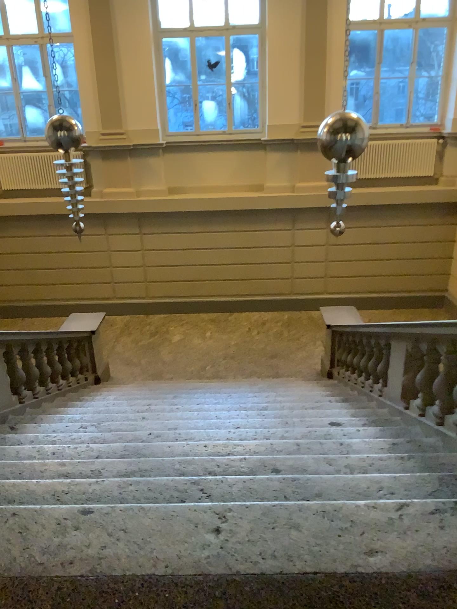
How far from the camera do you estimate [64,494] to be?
90.0 inches

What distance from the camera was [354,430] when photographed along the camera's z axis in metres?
3.40

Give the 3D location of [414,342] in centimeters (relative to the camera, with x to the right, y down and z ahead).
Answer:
(139, 33, 375)

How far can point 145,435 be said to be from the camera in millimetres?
3479

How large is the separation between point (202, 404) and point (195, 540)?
279cm

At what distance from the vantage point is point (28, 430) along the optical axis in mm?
3672

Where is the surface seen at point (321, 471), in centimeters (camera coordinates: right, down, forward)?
(47, 87, 254)

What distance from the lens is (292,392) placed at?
499cm

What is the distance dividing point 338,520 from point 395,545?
225mm

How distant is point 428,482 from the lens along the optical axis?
91.7 inches

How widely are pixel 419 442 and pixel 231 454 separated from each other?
112 centimetres

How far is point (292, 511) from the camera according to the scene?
80.9 inches

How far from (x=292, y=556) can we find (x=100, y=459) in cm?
142

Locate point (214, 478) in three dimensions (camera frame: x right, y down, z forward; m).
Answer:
(-0.07, 0.89, 2.50)

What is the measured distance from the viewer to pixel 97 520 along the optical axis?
2.02 m

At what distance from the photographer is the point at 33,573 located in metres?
1.78
